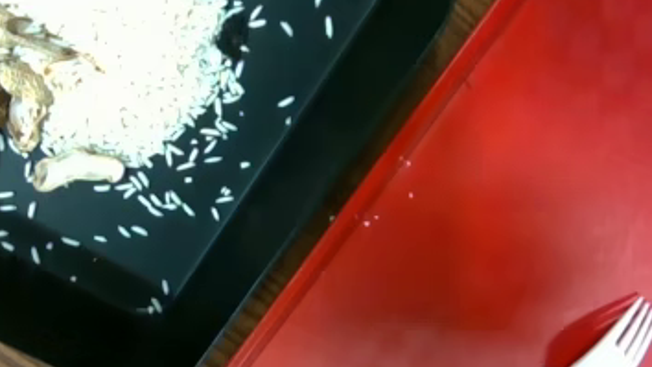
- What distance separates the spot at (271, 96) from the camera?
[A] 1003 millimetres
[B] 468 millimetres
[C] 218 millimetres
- C
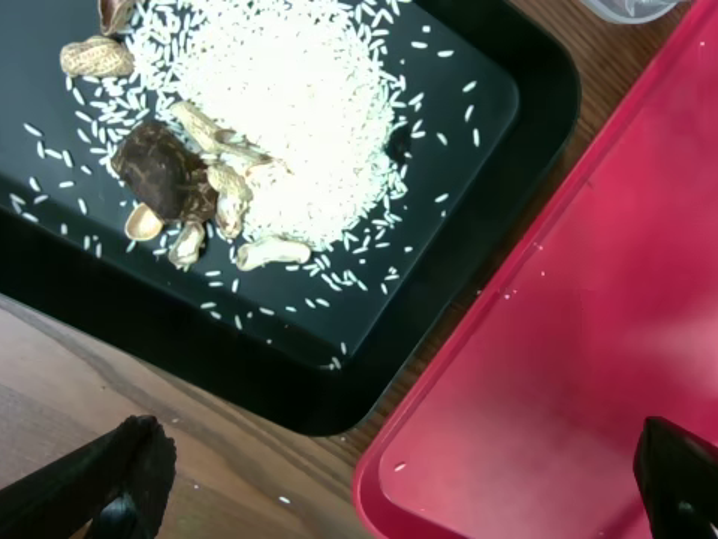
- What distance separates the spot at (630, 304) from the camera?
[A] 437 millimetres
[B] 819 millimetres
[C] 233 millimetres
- C
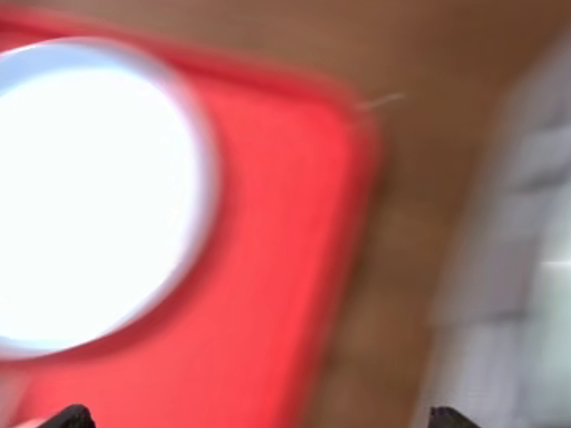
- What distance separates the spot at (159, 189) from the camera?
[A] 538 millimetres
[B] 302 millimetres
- B
